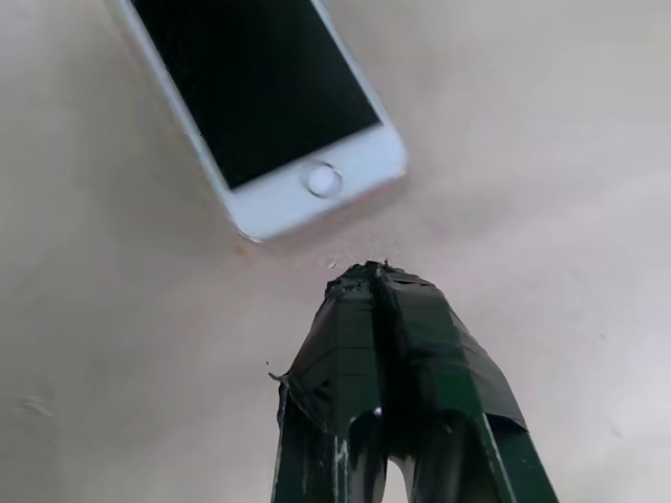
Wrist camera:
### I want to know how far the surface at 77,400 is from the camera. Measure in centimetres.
~10.9 centimetres

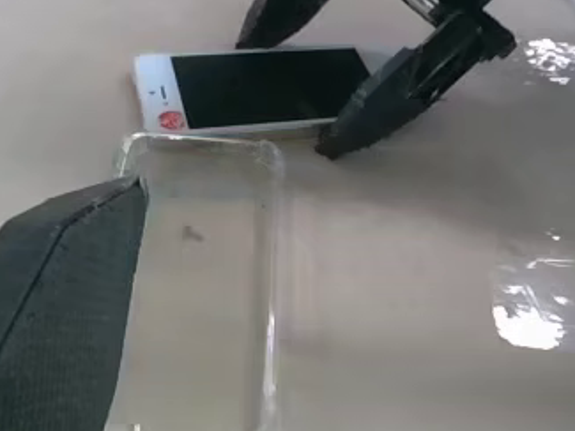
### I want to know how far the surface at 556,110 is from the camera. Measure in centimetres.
~30.8 centimetres

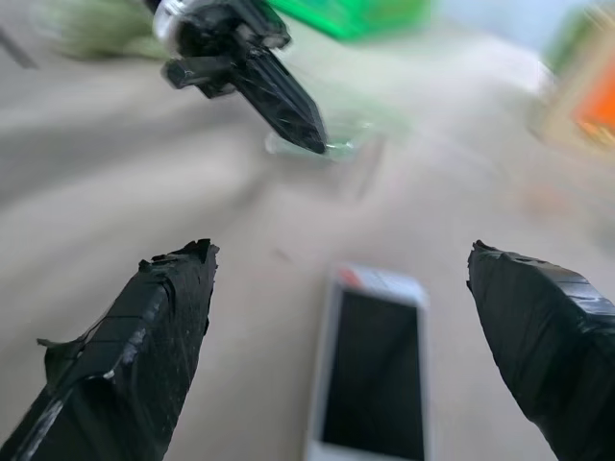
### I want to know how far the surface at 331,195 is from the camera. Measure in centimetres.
~26.2 centimetres

